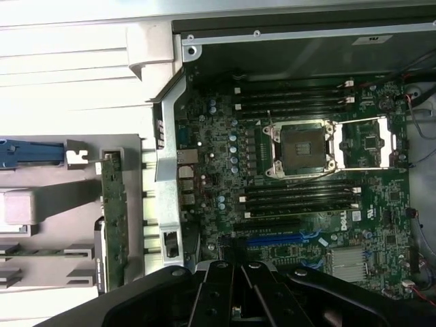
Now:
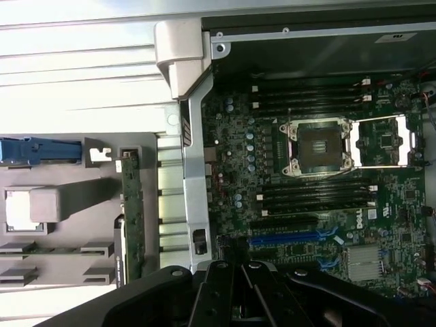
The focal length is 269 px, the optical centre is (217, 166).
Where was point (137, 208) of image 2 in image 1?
[119, 210]
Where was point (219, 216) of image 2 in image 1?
[202, 218]
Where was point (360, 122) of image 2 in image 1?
[343, 123]
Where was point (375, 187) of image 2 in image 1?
[359, 188]
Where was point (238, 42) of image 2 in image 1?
[209, 45]
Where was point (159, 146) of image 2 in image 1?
[144, 147]
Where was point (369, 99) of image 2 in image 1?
[352, 100]
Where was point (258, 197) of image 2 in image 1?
[241, 199]
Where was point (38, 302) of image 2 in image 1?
[22, 304]
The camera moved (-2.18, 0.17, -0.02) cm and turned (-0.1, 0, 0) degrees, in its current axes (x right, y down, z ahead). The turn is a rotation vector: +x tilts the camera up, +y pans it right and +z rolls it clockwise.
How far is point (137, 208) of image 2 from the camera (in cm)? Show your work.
In image 1: (119, 210)
Lens distortion: small
With the camera's turn undone = (119, 210) rotated by (0.1, 0, 0) degrees = (119, 210)
Disparity in x = 119 - 137 = -18 px
Pixels from centre = 119 - 217 = -98 px
Depth = (focal length * move right - pixels from centre * move ahead) / disparity = (269 * (-2.18) - (-98) * (-0.02)) / (-18) = (-586.42 - 1.96) / (-18) = -588.38 / (-18) = 32.7 cm
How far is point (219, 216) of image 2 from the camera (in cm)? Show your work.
In image 1: (202, 218)
Lens distortion: small
With the camera's turn undone = (202, 218) rotated by (0.1, 0, 0) degrees = (202, 218)
Disparity in x = 202 - 219 = -17 px
Pixels from centre = 202 - 217 = -15 px
Depth = (focal length * move right - pixels from centre * move ahead) / disparity = (269 * (-2.18) - (-15) * (-0.02)) / (-17) = (-586.42 - 0.3) / (-17) = -586.72 / (-17) = 34.5 cm
